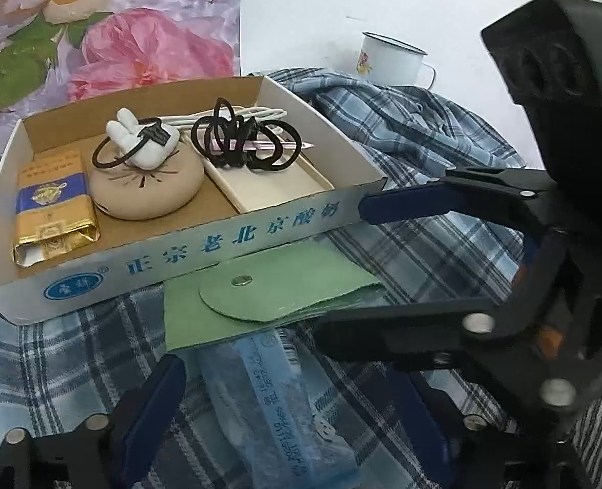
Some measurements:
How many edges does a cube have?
A cube has 12 edges.

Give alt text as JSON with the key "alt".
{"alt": "Open cardboard box of small items on plaid fabric, with a green pouch in front and a black gripper nearby"}

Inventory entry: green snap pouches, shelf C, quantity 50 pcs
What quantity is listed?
50 pcs

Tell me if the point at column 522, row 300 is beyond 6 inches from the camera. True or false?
False

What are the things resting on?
They are on a blue and grey plaid cloth.

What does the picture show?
A black gripper is near an open cardboard box of small items, with a green pouch, a clear bluish packet and a white mug around it on plaid fabric.

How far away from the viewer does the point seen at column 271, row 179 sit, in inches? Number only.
9.0

